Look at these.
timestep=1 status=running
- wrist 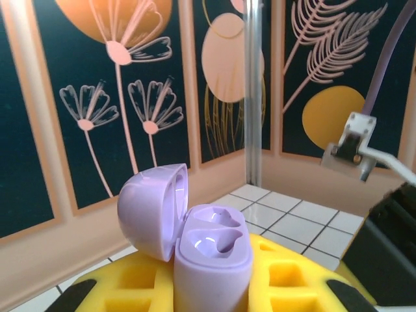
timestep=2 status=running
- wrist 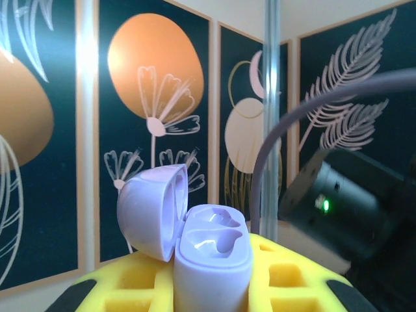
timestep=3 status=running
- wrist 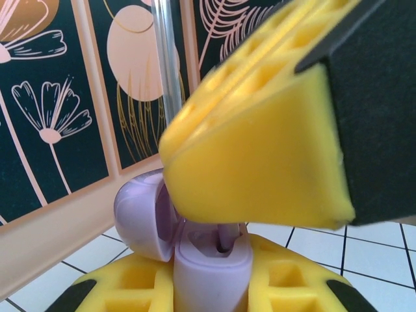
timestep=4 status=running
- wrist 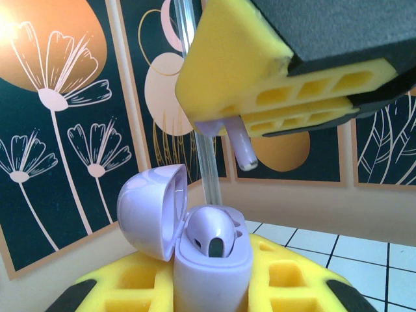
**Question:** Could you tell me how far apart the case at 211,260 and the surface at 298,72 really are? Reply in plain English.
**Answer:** Best guess: 5.1 cm.

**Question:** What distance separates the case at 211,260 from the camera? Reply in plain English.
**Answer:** The camera is 5.9 cm from the case at 211,260.

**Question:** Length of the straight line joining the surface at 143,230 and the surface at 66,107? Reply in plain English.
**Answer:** It comes to 55.8 cm.

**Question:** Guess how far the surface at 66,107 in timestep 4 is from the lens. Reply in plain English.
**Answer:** I'd estimate 53.2 cm.

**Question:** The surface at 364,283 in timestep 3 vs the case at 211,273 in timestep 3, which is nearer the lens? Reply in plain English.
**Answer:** It's the case at 211,273 in timestep 3.

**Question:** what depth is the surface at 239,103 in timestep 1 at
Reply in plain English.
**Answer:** Somewhere near 82.7 cm.

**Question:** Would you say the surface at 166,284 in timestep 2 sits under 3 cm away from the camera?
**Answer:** no

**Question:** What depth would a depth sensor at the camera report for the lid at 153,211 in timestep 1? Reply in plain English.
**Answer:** 6.3 cm from the camera.

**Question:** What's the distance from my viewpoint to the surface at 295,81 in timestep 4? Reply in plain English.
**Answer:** It's 6.9 cm away.

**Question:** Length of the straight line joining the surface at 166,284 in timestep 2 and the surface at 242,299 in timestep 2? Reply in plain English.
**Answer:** Straight line: 1.9 cm.

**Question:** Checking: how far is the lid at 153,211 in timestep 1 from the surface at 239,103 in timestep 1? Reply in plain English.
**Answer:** Roughly 79.5 cm.

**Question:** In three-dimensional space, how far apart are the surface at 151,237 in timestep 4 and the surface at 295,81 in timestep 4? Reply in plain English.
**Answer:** The distance is about 5.5 cm.

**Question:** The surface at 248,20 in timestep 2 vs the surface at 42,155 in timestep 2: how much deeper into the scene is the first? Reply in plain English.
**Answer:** Around 36.8 cm, I think.

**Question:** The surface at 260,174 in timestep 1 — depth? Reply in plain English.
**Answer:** About 91.4 cm.

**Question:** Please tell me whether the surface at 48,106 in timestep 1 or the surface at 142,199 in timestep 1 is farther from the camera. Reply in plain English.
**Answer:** The surface at 48,106 in timestep 1, it's more distant.

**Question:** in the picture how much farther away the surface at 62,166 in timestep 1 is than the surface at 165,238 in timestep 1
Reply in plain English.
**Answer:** Roughly 41.4 cm farther from the camera.

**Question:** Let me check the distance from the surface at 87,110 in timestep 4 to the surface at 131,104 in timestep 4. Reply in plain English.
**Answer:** Looks like 12.4 cm.

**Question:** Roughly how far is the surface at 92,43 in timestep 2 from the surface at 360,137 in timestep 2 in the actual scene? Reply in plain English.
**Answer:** Just about 70.8 cm.

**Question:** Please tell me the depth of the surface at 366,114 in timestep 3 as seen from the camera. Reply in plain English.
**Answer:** The depth is 4.3 cm.

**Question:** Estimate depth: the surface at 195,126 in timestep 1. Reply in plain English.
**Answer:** 70.8 cm.

